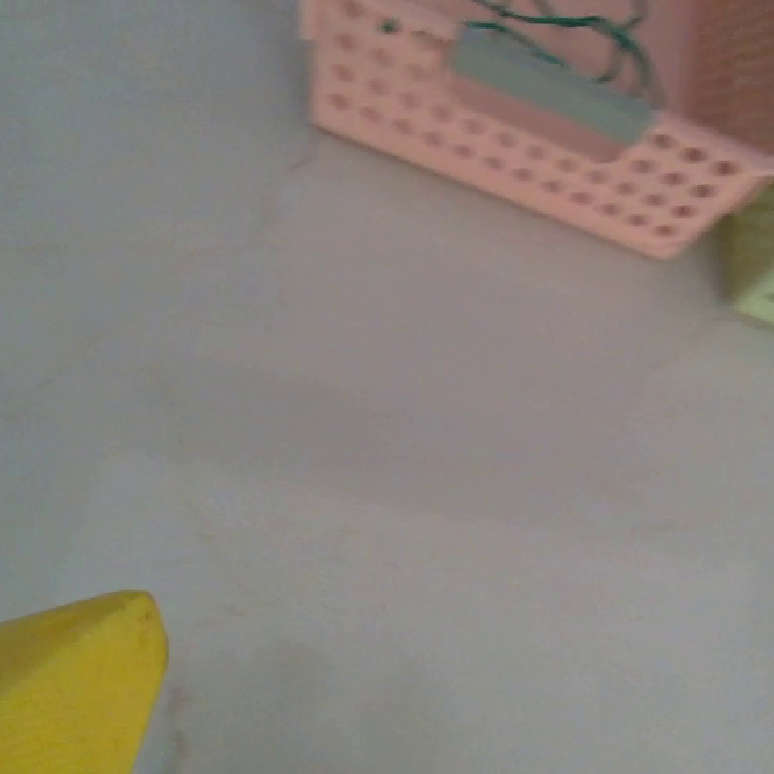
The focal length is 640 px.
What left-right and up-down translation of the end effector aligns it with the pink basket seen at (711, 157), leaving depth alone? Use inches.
Right by 3.7 inches / up by 1.8 inches

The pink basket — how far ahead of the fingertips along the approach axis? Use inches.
About 7.8 inches

